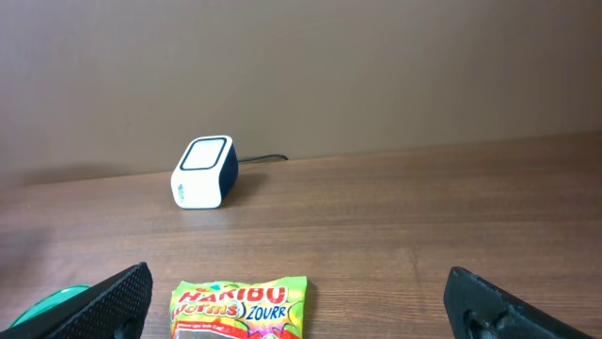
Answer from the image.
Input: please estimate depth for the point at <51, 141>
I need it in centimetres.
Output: About 69.8 cm.
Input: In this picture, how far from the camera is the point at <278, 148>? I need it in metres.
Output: Depth: 0.641 m.
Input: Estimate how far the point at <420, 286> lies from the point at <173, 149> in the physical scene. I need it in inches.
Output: It comes to 22.2 in.
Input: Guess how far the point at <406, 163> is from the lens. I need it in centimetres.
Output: Around 55.5 cm.
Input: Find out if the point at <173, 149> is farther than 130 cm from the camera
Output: nope
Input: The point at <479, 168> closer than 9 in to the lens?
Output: nope
